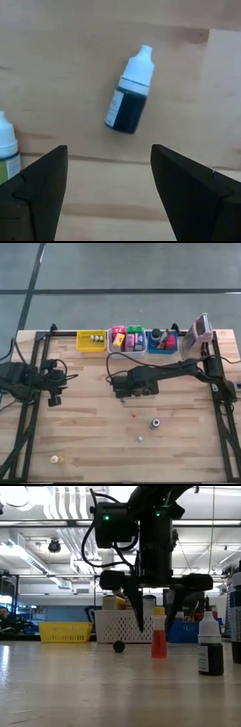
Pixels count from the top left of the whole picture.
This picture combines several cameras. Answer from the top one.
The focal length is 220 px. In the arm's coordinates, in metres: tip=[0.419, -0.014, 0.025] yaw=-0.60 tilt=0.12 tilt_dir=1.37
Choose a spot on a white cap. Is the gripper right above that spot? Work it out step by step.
White cap: pixel (137, 71)
Where the gripper would land: (112, 135)
Error right in the picture: about 0.012 m
Error up in the picture: about 0.041 m
Picture right, in the arm's axes = (cos(yaw), sin(yaw)) = (cos(-0.60), sin(-0.60)) = (0.825, -0.565)
Picture up, in the arm's axes = (-sin(yaw), cos(yaw)) = (0.565, 0.825)
Move = error right * picture right + error up * picture up = 0.012 * (0.825, -0.565) + 0.041 * (0.565, 0.825) = (0.033, 0.027) m
Target = tip + move = (0.419, -0.014) + (0.033, 0.027) = (0.452, 0.013) m
Length of the move = sqrt(0.033^2 + 0.027^2) = 0.043 m
Lined up (within 0.02 m)? 0.043 >= 0.02, so no
